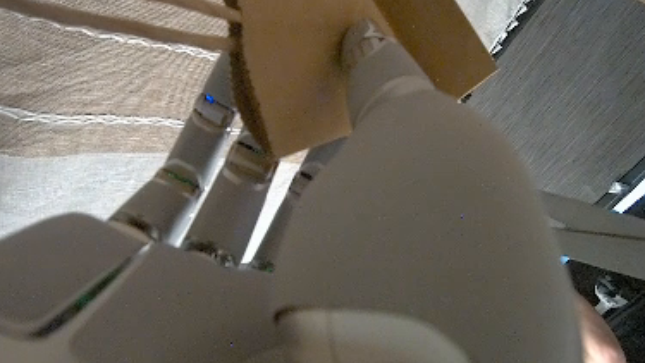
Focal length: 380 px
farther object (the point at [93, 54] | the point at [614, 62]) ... the point at [614, 62]
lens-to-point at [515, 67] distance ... 1996 mm
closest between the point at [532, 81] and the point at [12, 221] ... the point at [12, 221]
